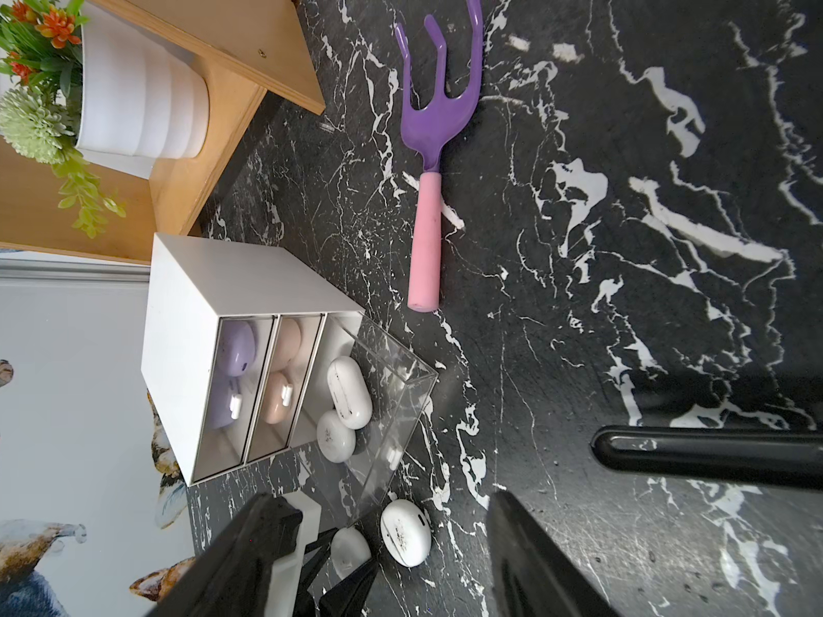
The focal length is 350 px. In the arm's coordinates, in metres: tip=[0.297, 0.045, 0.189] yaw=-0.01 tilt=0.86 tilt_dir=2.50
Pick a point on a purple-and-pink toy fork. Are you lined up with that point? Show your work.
Purple-and-pink toy fork: pixel (429, 125)
Spot straight below the gripper: (570, 397)
Error right in the picture ≈ -0.102 m
Error up in the picture ≈ 0.193 m
Picture right, in the arm's axes = (cos(yaw), sin(yaw)) = (cos(-0.01), sin(-0.01)) = (1.000, -0.010)
Picture up, in the arm's axes = (-sin(yaw), cos(yaw)) = (0.010, 1.000)
Move = error right * picture right + error up * picture up = -0.102 * (1.000, -0.010) + 0.193 * (0.010, 1.000) = (-0.100, 0.194) m
Goal = tip + move = (0.297, 0.045) + (-0.100, 0.194) = (0.197, 0.239) m
Distance to move = sqrt((-0.100)^2 + 0.194^2) = 0.218 m
Lined up (within 0.02 m)? 0.218 >= 0.02, so no
